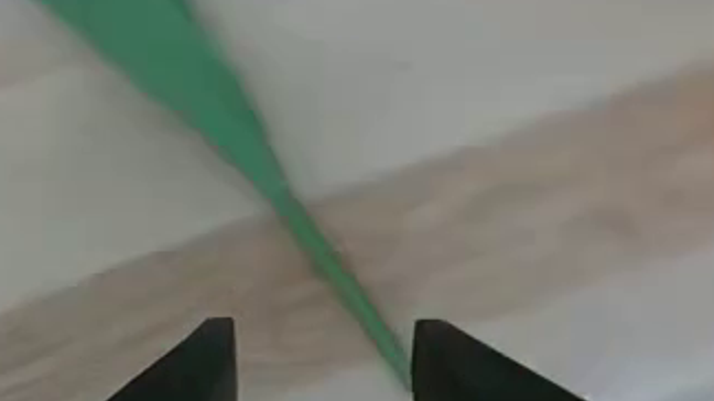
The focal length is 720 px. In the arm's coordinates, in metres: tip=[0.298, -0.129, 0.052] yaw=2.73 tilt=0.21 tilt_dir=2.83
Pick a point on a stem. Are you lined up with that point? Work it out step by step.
Stem: at (307, 243)
Where the gripper would land: (251, 232)
Offset right in the image ≈ 0.012 m
Offset up in the image ≈ -0.003 m
Image right, in the arm's axes = (cos(yaw), sin(yaw)) = (cos(2.73), sin(2.73)) = (-0.916, 0.400)
Image up, in the arm's axes = (-sin(yaw), cos(yaw)) = (-0.400, -0.916)
Move = offset right * image right + offset up * image up = 0.012 * (-0.916, 0.400) + (-0.003) * (-0.400, -0.916) = (-0.010, 0.008) m
Target = tip + move = (0.298, -0.129) + (-0.010, 0.008) = (0.288, -0.121) m
Distance to move = sqrt((-0.010)^2 + 0.008^2) = 0.013 m
Lined up (within 0.02 m)? 0.013 < 0.02, so yes
